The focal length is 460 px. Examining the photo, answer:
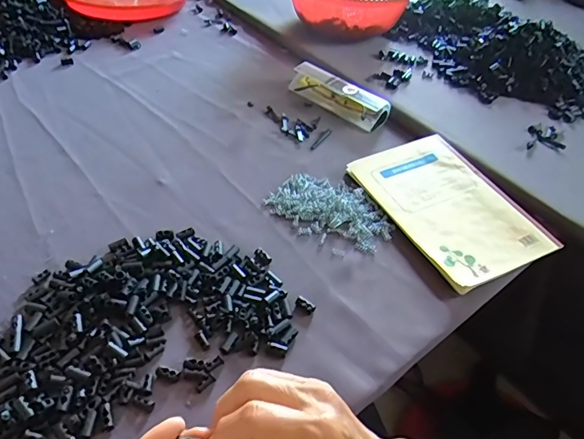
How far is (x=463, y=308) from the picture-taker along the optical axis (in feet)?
1.445

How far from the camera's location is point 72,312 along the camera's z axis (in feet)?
1.283

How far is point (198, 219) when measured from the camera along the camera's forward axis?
496mm

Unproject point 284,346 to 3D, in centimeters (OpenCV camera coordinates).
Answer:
(-0.6, 10.7, 38.8)

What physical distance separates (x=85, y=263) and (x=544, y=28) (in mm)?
790

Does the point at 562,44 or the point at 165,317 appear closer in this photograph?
the point at 165,317

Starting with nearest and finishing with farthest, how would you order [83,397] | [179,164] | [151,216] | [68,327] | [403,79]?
[83,397]
[68,327]
[151,216]
[179,164]
[403,79]

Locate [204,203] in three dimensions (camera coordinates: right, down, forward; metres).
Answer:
(-0.099, -0.018, 0.515)

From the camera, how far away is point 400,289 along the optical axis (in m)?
0.447

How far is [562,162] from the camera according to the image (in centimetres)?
59.8

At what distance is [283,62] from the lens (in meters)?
0.768

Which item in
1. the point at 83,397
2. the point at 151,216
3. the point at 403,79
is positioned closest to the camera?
the point at 83,397

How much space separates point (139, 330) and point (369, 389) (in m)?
0.198

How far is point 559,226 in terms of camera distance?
0.519 metres

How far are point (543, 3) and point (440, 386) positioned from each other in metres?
1.028

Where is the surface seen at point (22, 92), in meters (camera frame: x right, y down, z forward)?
(-0.383, -0.180, 0.654)

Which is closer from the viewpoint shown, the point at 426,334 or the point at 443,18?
the point at 426,334

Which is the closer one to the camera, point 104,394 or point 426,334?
point 104,394

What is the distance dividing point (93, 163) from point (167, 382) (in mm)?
305

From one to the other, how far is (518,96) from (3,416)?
2.488ft

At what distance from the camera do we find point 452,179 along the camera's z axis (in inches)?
21.97

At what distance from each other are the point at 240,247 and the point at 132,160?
199 mm

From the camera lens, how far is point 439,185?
21.66 inches
